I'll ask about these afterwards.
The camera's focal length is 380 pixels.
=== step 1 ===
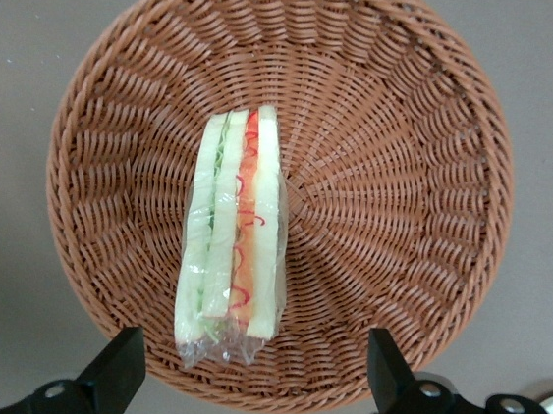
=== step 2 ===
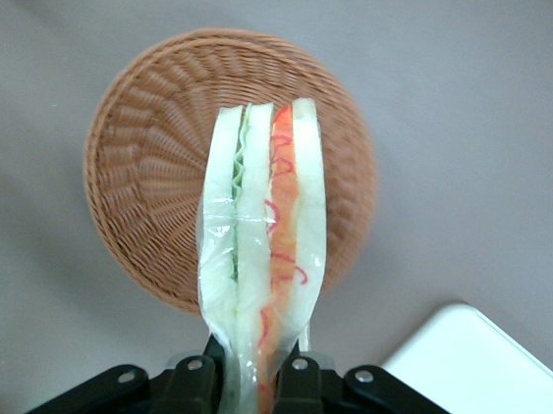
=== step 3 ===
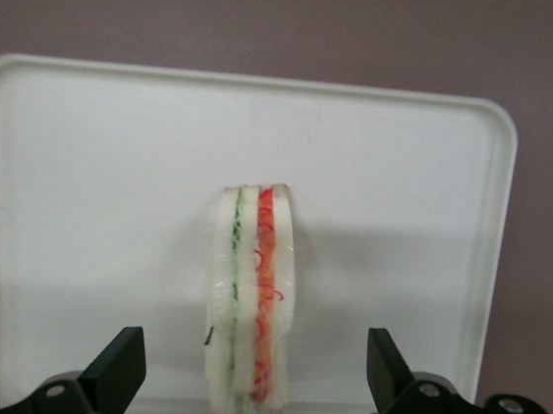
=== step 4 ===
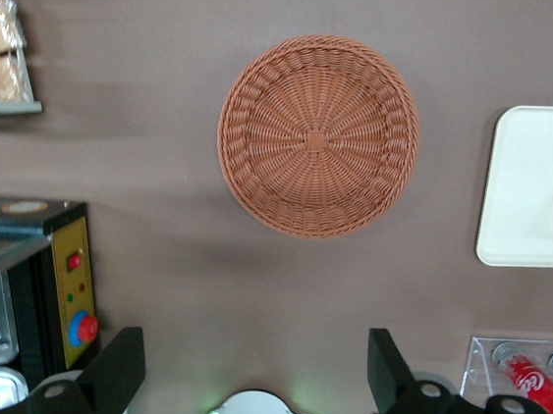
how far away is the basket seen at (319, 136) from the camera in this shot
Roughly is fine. 591 millimetres, roughly.
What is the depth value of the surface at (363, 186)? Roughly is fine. 603 millimetres.
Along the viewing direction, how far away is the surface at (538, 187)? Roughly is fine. Close to 607 millimetres.
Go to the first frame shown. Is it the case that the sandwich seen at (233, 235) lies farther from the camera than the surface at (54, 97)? Nope.
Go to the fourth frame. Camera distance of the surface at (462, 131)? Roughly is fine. It's about 592 millimetres away.
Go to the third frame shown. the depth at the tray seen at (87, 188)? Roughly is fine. About 276 millimetres from the camera.
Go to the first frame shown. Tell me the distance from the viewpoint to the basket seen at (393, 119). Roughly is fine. It's about 264 millimetres away.
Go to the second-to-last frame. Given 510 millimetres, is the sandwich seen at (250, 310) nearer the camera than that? Yep.
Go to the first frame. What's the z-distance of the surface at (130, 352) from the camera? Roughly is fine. It's roughly 136 millimetres from the lens.
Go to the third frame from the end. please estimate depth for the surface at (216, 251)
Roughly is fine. Depth: 140 millimetres.
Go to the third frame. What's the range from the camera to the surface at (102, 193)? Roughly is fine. Close to 277 millimetres.
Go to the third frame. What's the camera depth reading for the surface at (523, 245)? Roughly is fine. 298 millimetres or so.
